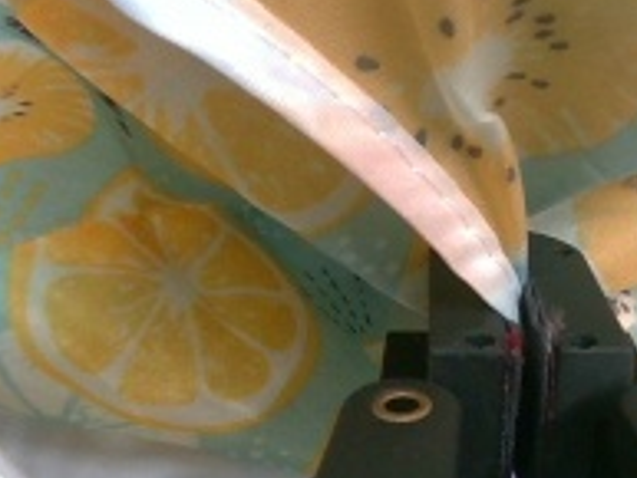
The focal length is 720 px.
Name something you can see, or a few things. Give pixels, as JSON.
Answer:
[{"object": "bag", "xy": [476, 24]}]

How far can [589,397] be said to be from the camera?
73 millimetres

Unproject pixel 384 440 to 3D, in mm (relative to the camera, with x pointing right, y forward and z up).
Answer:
(6, 65, -19)

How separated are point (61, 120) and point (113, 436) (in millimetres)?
56

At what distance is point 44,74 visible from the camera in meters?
0.135

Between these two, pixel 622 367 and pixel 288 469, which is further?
pixel 288 469

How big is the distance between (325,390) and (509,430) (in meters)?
0.049

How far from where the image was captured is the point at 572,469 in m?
0.075

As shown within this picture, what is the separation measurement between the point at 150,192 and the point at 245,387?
39 millimetres

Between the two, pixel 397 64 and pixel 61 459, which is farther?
pixel 61 459

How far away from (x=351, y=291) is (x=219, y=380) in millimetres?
29

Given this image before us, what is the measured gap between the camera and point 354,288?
0.129 m

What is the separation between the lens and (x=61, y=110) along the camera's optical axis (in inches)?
5.10

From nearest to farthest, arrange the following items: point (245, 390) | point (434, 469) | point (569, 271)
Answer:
point (434, 469) → point (569, 271) → point (245, 390)

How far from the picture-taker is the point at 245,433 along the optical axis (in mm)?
114

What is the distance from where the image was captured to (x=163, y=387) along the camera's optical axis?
0.364ft

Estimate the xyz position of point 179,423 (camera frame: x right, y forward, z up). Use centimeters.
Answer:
(-2.0, 11.2, -2.8)

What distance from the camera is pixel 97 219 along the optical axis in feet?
0.388
